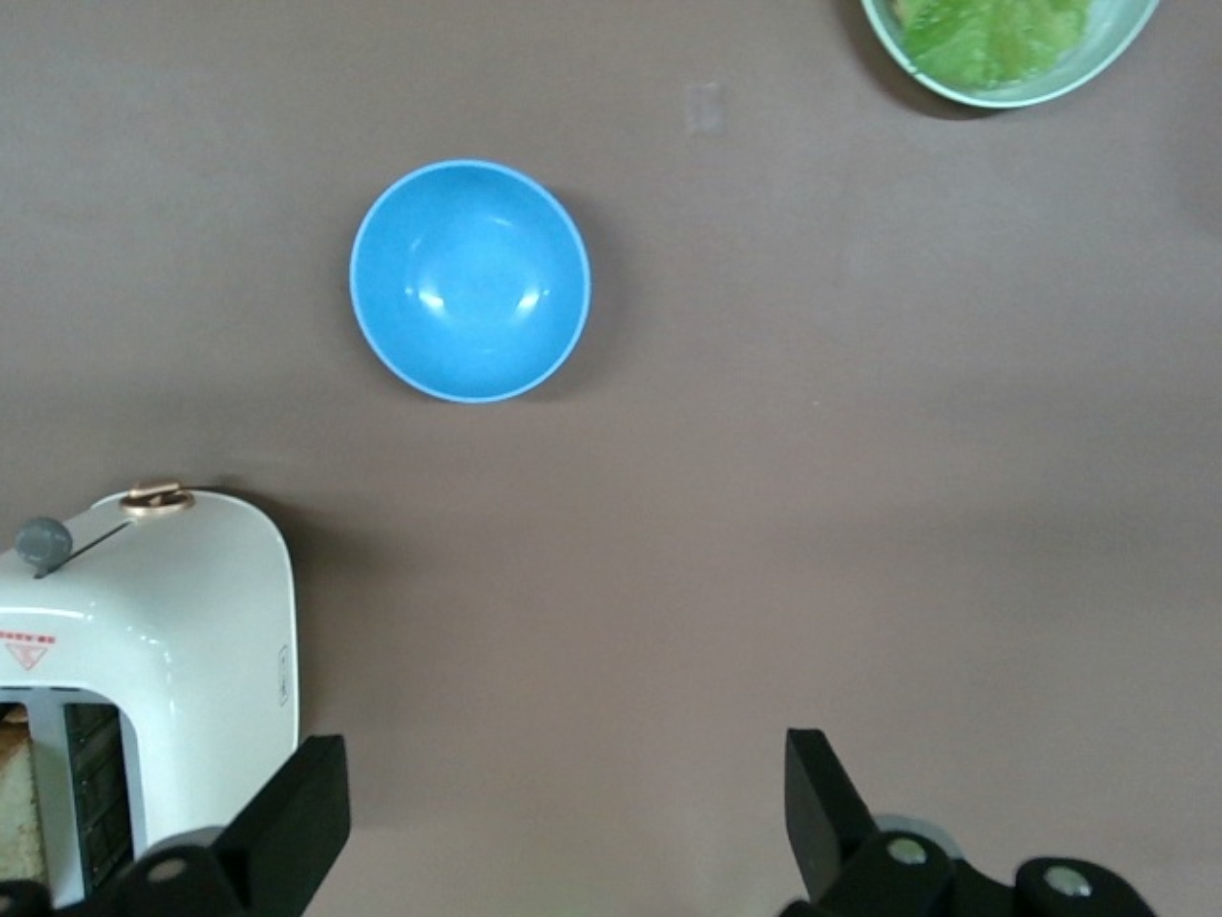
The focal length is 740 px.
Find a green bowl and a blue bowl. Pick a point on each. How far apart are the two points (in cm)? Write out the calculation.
Green bowl: pixel (1089, 62), depth ~ 44.5 cm
Blue bowl: pixel (468, 277), depth ~ 46.5 cm
Offset in the image plane ~ 40.0 cm
Depth offset = 46.5 - 44.5 = 2.0 cm
Distance = sqrt(offset in the image plane**2 + depth offset**2) = sqrt(40.0**2 + 2.0**2) = 40.0 cm
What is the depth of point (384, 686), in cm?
53.8
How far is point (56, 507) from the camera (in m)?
0.49
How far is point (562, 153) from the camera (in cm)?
45.8
